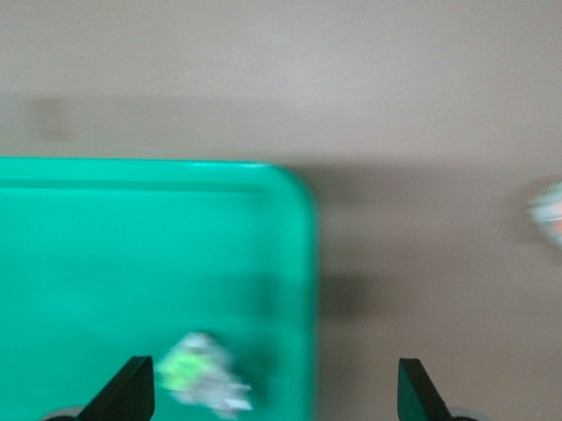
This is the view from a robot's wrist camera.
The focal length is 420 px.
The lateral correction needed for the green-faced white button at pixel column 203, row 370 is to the left.
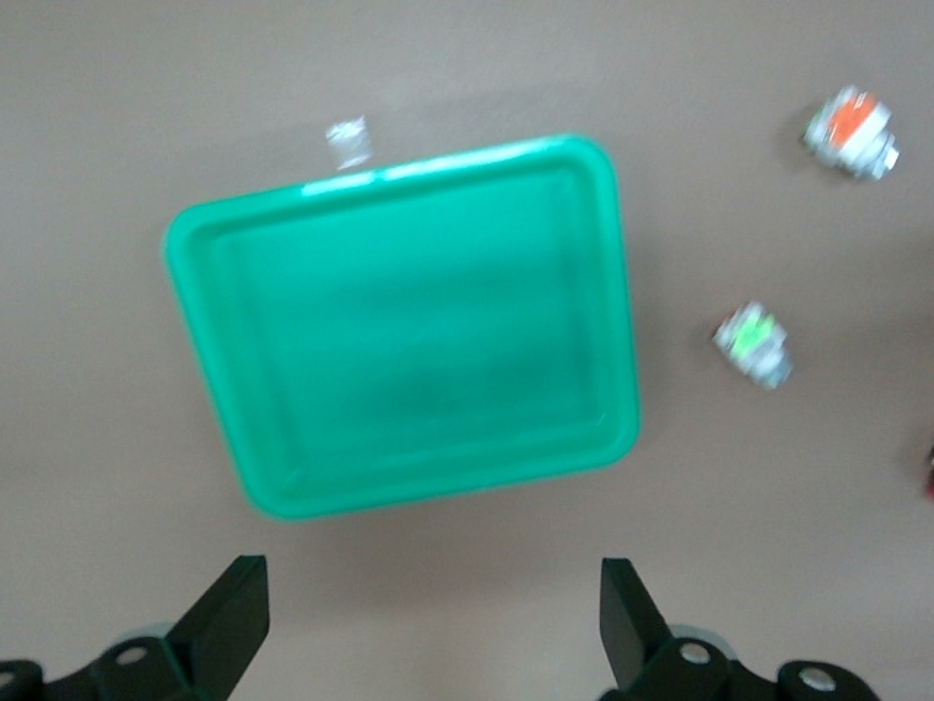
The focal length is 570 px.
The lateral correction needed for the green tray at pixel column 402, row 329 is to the left.
